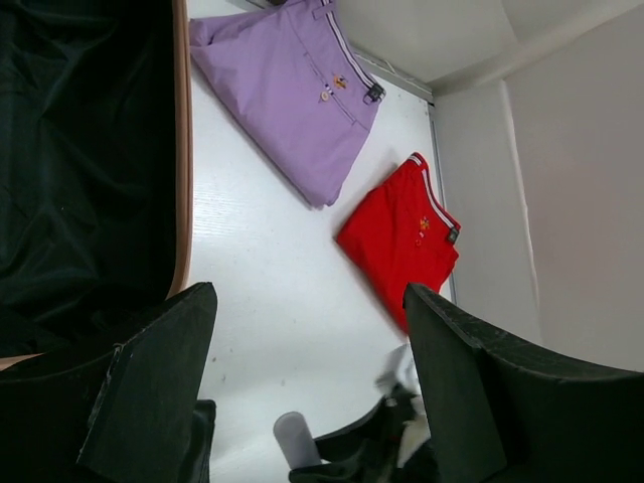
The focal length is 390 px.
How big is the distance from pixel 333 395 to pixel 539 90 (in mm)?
775

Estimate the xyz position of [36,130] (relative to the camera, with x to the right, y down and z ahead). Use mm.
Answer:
(-270, -110, 365)

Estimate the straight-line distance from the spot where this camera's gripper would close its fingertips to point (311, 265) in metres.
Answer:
0.45

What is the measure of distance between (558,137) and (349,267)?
0.55m

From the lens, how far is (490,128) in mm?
923

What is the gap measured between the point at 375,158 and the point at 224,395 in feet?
1.61

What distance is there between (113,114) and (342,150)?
0.34 meters

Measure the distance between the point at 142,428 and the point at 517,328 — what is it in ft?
3.01

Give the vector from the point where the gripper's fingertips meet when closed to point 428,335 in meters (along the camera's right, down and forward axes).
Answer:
(0.036, 0.010, -0.034)

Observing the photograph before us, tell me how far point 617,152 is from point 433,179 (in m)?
0.35

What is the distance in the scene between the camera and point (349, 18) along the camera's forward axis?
27.60 inches

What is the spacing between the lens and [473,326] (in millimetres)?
98

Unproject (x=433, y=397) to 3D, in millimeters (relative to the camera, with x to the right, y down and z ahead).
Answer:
(31, 43, 112)

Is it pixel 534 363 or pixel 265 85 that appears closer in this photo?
pixel 534 363

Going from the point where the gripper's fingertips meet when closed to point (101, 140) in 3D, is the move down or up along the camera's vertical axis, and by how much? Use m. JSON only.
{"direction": "up", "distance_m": 0.123}

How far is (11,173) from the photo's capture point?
344 millimetres

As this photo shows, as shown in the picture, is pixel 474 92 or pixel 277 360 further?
pixel 474 92

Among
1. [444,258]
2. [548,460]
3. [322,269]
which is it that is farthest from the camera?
[444,258]

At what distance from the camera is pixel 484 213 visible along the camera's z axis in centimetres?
91.9

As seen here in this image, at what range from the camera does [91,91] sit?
1.303 feet

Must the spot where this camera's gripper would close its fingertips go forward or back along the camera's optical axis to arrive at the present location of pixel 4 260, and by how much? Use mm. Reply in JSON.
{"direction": "forward", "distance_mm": 178}

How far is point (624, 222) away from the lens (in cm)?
74.0

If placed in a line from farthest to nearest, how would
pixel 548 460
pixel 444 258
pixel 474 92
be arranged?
1. pixel 474 92
2. pixel 444 258
3. pixel 548 460

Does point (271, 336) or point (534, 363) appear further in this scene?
point (271, 336)

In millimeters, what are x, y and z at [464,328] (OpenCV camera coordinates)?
(34, 20, 96)

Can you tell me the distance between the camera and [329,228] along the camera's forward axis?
2.071 feet

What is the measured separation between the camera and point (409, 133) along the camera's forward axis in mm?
838
